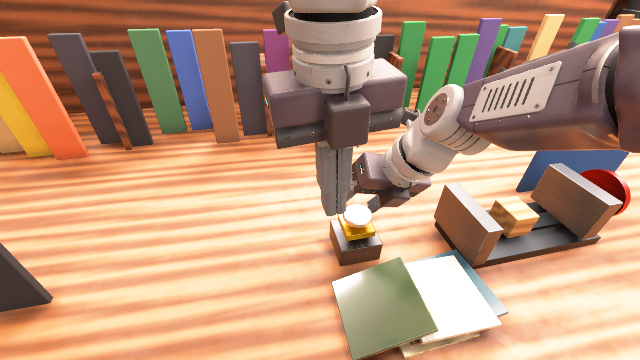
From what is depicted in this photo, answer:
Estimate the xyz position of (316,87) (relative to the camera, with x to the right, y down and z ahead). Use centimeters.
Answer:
(-0.3, -6.8, 21.7)

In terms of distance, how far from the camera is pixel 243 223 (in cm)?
63.6

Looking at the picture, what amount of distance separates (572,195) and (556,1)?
3.573 ft

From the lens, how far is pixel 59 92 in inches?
39.08

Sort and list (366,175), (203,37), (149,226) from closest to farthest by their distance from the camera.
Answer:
(366,175), (149,226), (203,37)

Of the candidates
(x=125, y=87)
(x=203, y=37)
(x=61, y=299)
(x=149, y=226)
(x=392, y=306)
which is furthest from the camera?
(x=125, y=87)

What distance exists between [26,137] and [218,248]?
0.666m

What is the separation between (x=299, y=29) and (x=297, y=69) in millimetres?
32

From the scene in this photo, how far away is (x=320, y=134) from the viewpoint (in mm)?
245

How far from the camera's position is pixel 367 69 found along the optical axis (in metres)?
0.218

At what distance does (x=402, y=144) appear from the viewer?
0.386 metres

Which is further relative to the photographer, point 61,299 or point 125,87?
point 125,87

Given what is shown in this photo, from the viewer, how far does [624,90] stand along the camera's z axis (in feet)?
0.525

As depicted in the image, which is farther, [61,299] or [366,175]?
[61,299]

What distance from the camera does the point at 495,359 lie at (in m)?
0.430

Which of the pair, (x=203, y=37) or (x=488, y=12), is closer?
(x=203, y=37)

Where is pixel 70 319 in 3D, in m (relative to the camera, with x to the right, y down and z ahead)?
(-0.394, 0.220, 0.466)

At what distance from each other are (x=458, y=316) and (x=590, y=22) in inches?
42.82

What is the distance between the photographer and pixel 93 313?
0.474 metres

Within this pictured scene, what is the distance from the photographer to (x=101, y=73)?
2.432 feet

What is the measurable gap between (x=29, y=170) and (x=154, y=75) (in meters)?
0.404

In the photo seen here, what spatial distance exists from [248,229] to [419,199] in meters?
0.403

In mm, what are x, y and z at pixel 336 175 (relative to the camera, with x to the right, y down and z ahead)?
(17, -5, 296)
